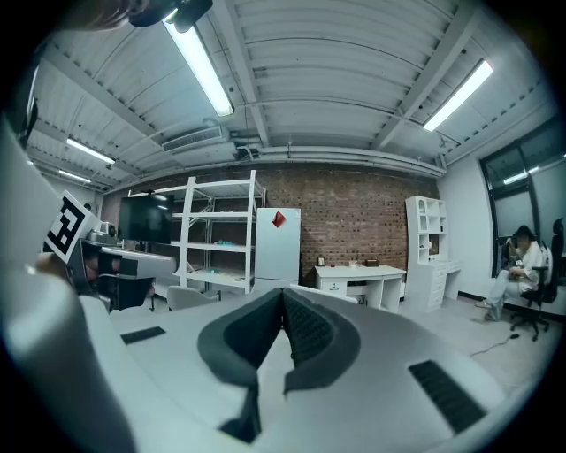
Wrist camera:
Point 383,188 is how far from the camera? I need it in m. ~2.03 m
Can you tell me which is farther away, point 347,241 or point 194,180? Point 347,241
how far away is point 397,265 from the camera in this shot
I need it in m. ~1.87 m
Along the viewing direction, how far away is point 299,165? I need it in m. ~2.22 m
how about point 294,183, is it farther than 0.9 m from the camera Yes
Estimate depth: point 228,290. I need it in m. ~2.07 m
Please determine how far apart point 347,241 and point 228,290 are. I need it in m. ~2.15 m
